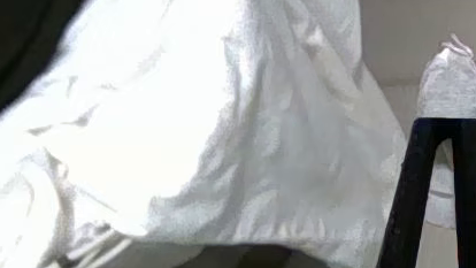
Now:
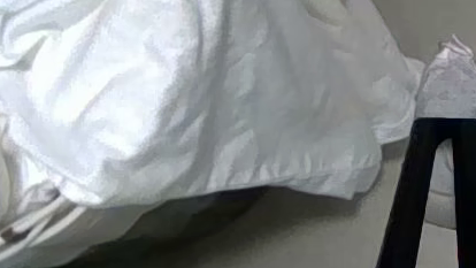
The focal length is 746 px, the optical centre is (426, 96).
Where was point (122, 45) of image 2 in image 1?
[170, 100]
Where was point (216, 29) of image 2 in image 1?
[250, 90]
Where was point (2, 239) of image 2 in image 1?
[58, 265]
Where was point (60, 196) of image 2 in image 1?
[109, 229]
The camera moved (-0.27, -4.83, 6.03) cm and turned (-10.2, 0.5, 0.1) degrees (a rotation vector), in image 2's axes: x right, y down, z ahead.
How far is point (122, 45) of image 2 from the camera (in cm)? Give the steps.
Same point in image 1: (170, 100)
Lens distortion: small
Corrected for the turn = (170, 100) rotated by (10.2, -0.5, -0.1) degrees = (159, -34)
Shift in y = -34 - 45 = -79 px
Pixels from centre = -34 - 96 = -130 px
Depth = (focal length · move down - pixels from centre · move ahead) / shift = (746 · (-4.83) - (-130) · 6.03) / (-79) = (-3603.18 - (-783.9)) / (-79) = -2819.28 / (-79) = 35.7 cm
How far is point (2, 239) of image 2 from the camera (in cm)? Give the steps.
Same point in image 1: (58, 265)
Lens distortion: too large to triangulate
Depth ≈ 35.4 cm
